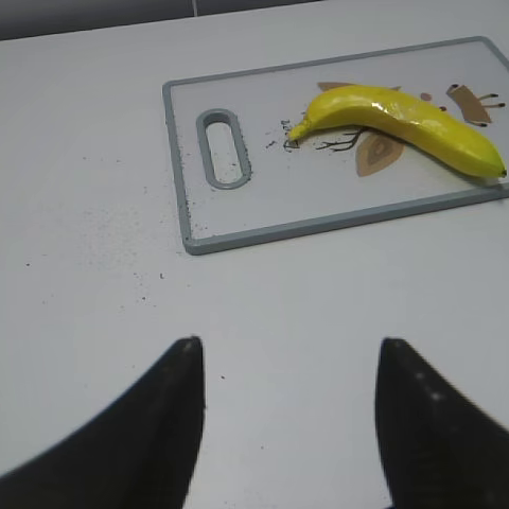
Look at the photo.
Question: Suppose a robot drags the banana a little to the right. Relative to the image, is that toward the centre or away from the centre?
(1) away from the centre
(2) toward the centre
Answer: (1) away from the centre

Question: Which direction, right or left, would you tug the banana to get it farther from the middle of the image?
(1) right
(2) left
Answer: (1) right

